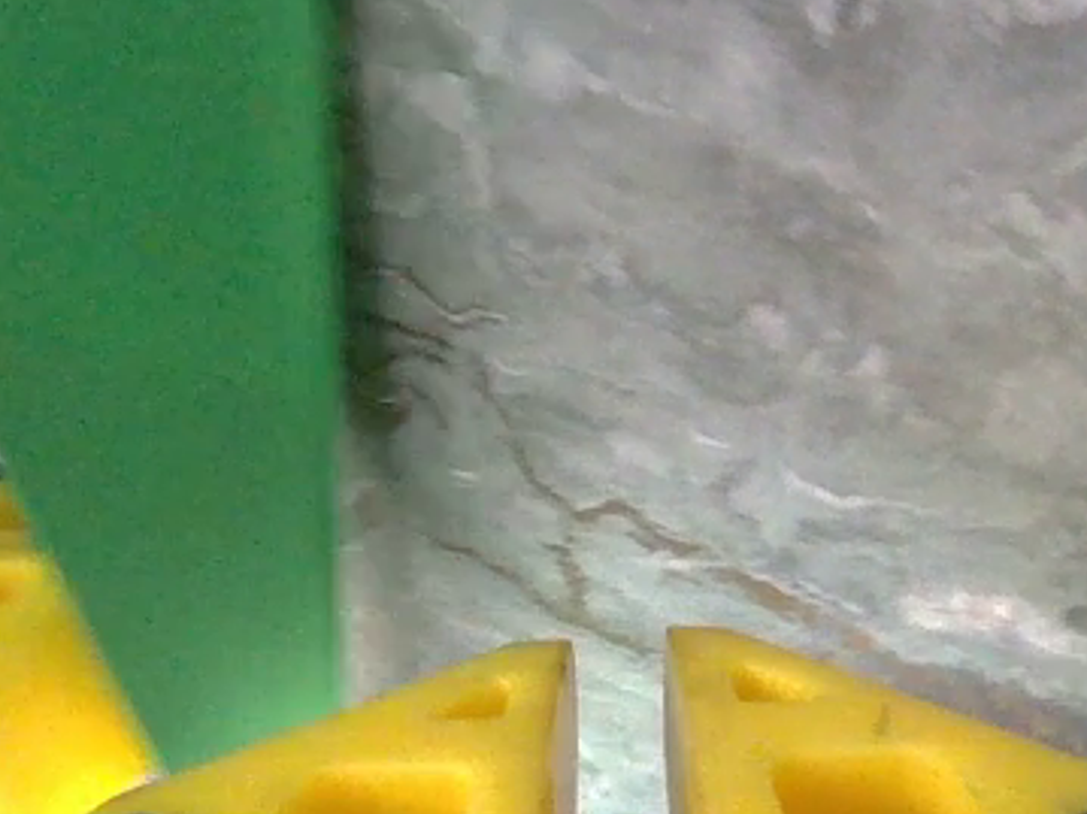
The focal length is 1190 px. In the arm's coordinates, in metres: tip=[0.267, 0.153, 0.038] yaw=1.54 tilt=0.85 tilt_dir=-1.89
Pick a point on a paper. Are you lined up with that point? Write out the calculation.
Paper: pixel (122, 183)
Where the gripper would land if lowered vertically: (831, 572)
Error right in the image ≈ -0.079 m
Error up in the image ≈ 0.033 m
Image right, in the arm's axes = (cos(yaw), sin(yaw)) = (cos(1.54), sin(1.54)) = (0.031, 1.000)
Image up, in the arm's axes = (-sin(yaw), cos(yaw)) = (-1.000, 0.031)
Move = error right × image right + error up × image up = -0.079 × (0.031, 1.000) + 0.033 × (-1.000, 0.031) = (-0.035, -0.078) m
New position = tip + move = (0.267, 0.153) + (-0.035, -0.078) = (0.232, 0.075) m
Distance to move = √((-0.035)² + (-0.078)²) = 0.085 m
Lined up (within 0.02 m)? 0.085 ≥ 0.02, so no
